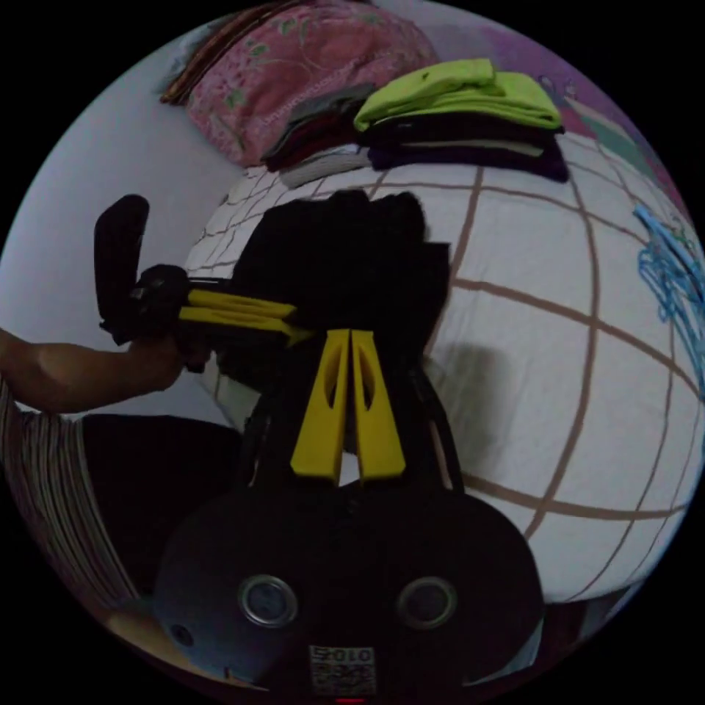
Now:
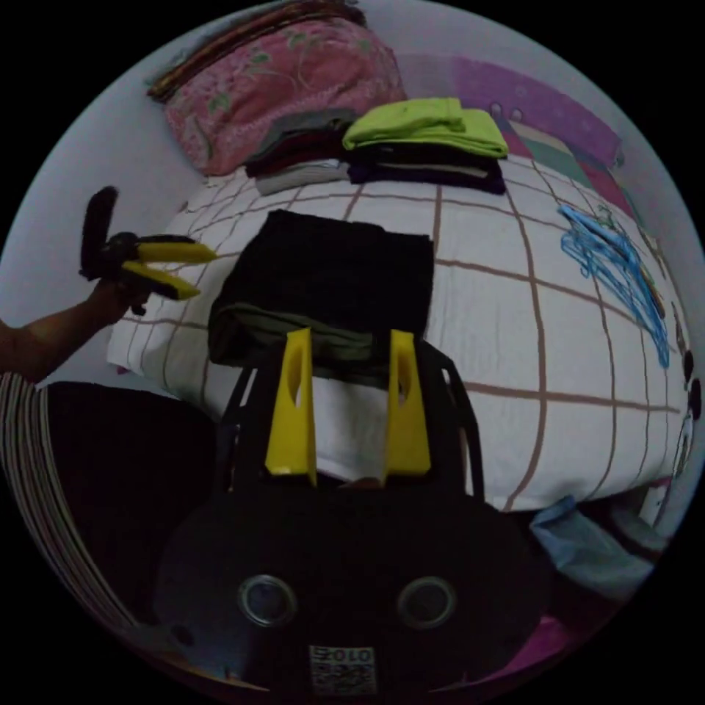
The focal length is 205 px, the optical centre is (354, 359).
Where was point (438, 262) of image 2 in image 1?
[457, 284]
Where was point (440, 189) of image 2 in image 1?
[481, 171]
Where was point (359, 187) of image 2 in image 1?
[381, 175]
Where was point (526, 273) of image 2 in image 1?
[585, 309]
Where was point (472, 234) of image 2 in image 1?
[516, 240]
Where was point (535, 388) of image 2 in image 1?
[542, 486]
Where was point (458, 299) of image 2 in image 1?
[474, 343]
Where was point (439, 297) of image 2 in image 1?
[448, 337]
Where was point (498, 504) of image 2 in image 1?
hidden
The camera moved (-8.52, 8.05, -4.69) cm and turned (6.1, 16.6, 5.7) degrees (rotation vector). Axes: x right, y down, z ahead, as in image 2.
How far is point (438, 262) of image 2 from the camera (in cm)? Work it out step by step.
Match in image 1: (457, 284)
Lens distortion: too large to triangulate
Depth ≈ 28.1 cm
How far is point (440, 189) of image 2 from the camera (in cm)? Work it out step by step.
Match in image 1: (481, 171)
Lens distortion: too large to triangulate
Depth ≈ 33.9 cm
